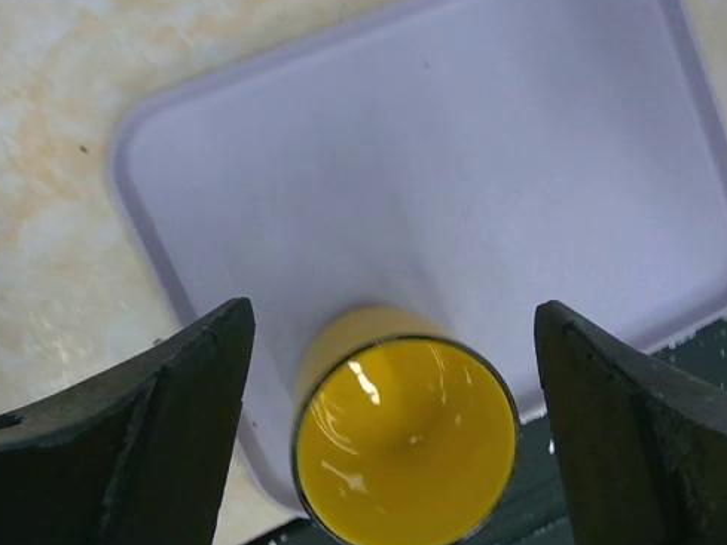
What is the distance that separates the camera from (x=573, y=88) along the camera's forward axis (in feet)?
0.991

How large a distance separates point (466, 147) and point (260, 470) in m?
0.195

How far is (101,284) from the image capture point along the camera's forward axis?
0.283 meters

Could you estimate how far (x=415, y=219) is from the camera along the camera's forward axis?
0.298m

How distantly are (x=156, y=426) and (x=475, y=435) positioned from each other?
0.190 metres

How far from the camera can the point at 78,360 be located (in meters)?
0.286

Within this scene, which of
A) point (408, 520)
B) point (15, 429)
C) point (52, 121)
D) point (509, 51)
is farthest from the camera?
point (509, 51)

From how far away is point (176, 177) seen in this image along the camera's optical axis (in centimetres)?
28.0

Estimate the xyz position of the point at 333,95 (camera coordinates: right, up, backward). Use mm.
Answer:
(-15, 88, -286)

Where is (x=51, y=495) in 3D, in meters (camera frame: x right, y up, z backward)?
(-0.034, -0.024, -0.066)

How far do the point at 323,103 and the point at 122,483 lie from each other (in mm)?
232

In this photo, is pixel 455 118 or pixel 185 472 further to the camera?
pixel 455 118

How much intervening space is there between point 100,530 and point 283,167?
22.6 centimetres

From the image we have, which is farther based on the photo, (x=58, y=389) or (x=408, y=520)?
(x=58, y=389)

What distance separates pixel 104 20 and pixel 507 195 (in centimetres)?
21.5

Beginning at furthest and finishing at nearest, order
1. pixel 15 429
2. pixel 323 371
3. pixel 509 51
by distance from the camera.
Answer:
pixel 509 51, pixel 323 371, pixel 15 429

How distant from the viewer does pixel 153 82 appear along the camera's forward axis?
0.277m

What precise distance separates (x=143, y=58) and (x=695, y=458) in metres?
0.280

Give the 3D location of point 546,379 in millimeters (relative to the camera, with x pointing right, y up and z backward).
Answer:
(43, -25, -136)

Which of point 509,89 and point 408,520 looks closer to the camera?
point 408,520

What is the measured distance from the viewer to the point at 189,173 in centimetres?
28.1

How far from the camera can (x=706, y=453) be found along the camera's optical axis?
6.6 centimetres

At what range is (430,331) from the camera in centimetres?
23.0
